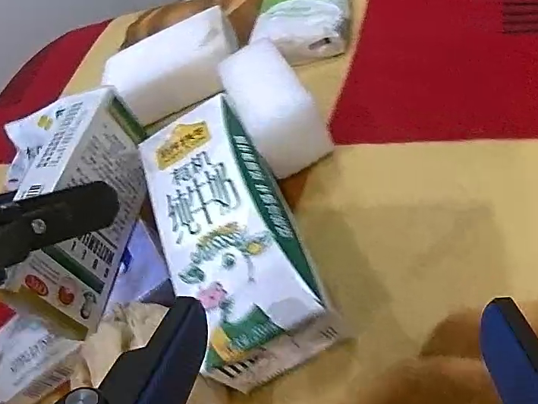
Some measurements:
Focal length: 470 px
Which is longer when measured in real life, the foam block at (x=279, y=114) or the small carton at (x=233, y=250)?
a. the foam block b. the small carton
b
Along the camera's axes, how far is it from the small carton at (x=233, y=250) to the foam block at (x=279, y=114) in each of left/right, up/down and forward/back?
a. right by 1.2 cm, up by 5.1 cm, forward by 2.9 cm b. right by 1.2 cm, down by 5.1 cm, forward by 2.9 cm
a
